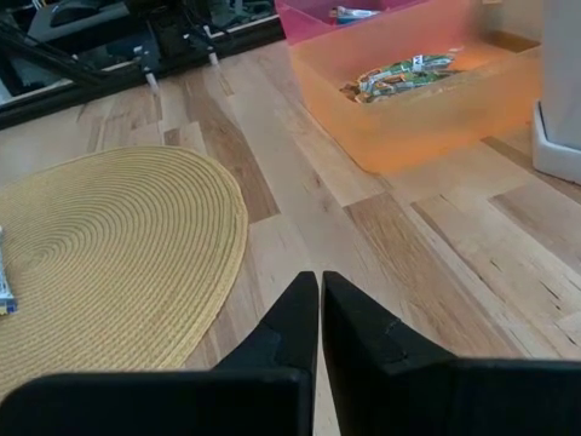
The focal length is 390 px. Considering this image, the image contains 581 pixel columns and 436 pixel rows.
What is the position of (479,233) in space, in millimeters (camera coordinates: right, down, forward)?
(119, 10, 249)

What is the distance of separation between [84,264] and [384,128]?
10.04 inches

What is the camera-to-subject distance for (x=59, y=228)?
35.6 cm

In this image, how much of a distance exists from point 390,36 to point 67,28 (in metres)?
0.842

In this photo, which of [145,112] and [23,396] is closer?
[23,396]

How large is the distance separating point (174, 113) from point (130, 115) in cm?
7.9

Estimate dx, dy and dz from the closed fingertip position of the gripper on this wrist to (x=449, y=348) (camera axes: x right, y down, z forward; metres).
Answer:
(0.072, 0.045, 0.085)

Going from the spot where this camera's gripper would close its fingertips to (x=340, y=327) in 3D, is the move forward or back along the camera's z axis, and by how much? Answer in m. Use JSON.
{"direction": "back", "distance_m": 0.033}

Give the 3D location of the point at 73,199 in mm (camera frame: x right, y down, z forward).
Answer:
(-225, -19, 394)

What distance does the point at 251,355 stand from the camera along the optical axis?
6.0cm

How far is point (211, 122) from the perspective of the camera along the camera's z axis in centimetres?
47.1

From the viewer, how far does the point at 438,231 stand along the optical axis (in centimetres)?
25.7

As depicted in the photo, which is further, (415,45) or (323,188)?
(415,45)

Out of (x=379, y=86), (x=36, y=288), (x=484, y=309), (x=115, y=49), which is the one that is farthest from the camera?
(x=115, y=49)

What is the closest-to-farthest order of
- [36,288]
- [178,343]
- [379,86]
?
[178,343], [36,288], [379,86]

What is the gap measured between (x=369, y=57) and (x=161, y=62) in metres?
0.379

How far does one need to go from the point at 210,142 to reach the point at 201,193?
0.101 m

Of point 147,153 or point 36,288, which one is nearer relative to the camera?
point 36,288

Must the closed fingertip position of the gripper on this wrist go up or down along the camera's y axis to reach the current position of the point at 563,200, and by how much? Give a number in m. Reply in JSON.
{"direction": "up", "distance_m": 0.030}

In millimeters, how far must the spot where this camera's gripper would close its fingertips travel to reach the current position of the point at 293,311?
33

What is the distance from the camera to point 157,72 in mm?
645

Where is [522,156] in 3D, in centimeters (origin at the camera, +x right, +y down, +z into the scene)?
(17.5, -4.6, 30.1)

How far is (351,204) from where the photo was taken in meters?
0.296

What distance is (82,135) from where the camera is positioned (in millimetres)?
530

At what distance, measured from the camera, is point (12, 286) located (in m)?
0.303

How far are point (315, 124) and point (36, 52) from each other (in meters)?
0.488

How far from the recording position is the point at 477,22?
45.3cm
